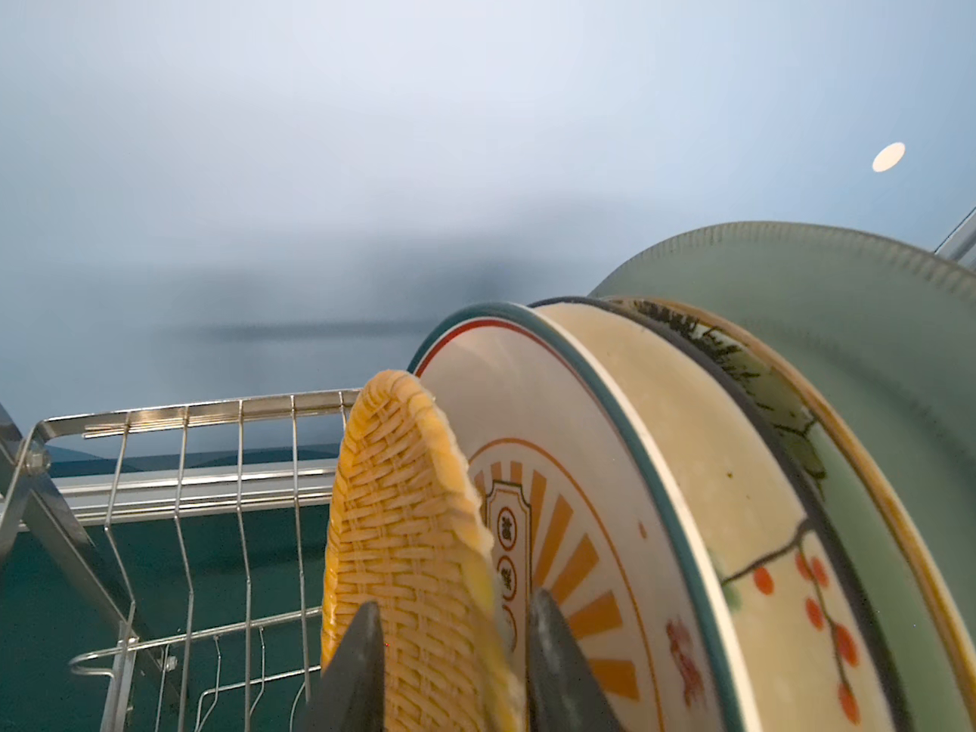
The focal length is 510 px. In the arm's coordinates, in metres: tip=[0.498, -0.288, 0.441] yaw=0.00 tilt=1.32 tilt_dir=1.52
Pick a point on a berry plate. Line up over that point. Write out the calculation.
Berry plate: pixel (750, 532)
Spot straight below the gripper: (413, 696)
Gap right in the image ≈ 0.050 m
Gap up in the image ≈ 0.008 m
Image right, in the arm's axes = (cos(yaw), sin(yaw)) = (cos(0.00), sin(0.00)) = (1.000, 0.000)
Image up, in the arm's axes = (-sin(yaw), cos(yaw)) = (0.000, 1.000)
Move = gap right * image right + gap up * image up = 0.050 * (1.000, 0.000) + 0.008 * (0.000, 1.000) = (0.050, 0.008) m
Target = tip + move = (0.498, -0.288) + (0.050, 0.008) = (0.548, -0.280) m
Length of the move = sqrt(0.050^2 + 0.008^2) = 0.051 m
Lined up to begin with (within 0.02 m)? 0.051 >= 0.02, so no
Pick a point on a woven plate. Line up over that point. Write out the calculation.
Woven plate: pixel (411, 532)
Spot straight below the gripper: (413, 696)
Gap right in the image ≈ -0.005 m
Gap up in the image ≈ 0.027 m
Image right, in the arm's axes = (cos(yaw), sin(yaw)) = (cos(0.00), sin(0.00)) = (1.000, 0.000)
Image up, in the arm's axes = (-sin(yaw), cos(yaw)) = (0.000, 1.000)
Move = gap right * image right + gap up * image up = -0.005 * (1.000, 0.000) + 0.027 * (0.000, 1.000) = (-0.005, 0.027) m
Target = tip + move = (0.498, -0.288) + (-0.005, 0.027) = (0.493, -0.261) m
Length of the move = sqrt((-0.005)^2 + 0.027^2) = 0.027 m
Lined up to begin with (within 0.02 m)? 0.027 >= 0.02, so no
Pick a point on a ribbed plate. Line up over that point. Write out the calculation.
Ribbed plate: pixel (954, 413)
Spot straight below the gripper: (413, 696)
Gap right in the image ≈ 0.104 m
Gap up in the image ≈ 0.032 m
Image right, in the arm's axes = (cos(yaw), sin(yaw)) = (cos(0.00), sin(0.00)) = (1.000, 0.000)
Image up, in the arm's axes = (-sin(yaw), cos(yaw)) = (0.000, 1.000)
Move = gap right * image right + gap up * image up = 0.104 * (1.000, 0.000) + 0.032 * (0.000, 1.000) = (0.104, 0.032) m
Target = tip + move = (0.498, -0.288) + (0.104, 0.032) = (0.602, -0.256) m
Length of the move = sqrt(0.104^2 + 0.032^2) = 0.109 m
Lined up to begin with (within 0.02 m)? 0.109 >= 0.02, so no
